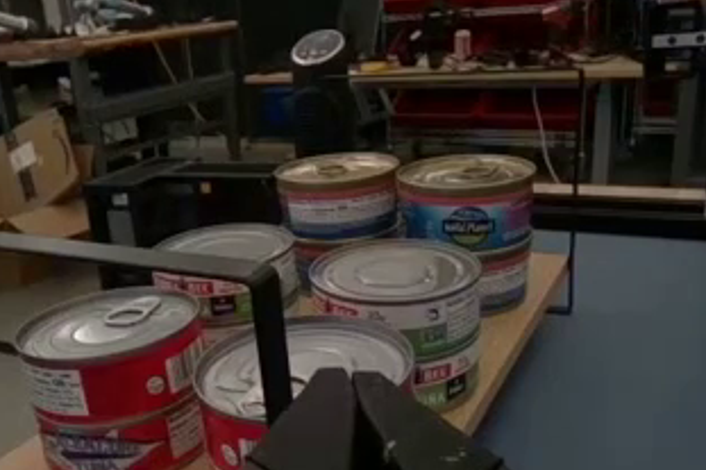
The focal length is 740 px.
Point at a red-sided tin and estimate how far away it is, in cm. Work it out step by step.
Pixel: (110, 350)
Endpoints: (25, 371), (200, 342)
Apparent size = √((200 − 25)² + (371 − 342)²) = 177 px
Actual size ≈ 7.6 cm
Depth = focal length × actual size / apparent size = 740 × 7.6 / 177 = 31.8 cm
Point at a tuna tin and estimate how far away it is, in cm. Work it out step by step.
Pixel: (391, 282)
Endpoints: (314, 299), (477, 299)
Apparent size = 477 − 314 = 163 px
Actual size ≈ 7.8 cm
Depth = focal length × actual size / apparent size = 740 × 7.8 / 163 = 35.4 cm
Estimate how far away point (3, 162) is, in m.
3.504
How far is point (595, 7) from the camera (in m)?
2.949
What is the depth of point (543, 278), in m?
0.508
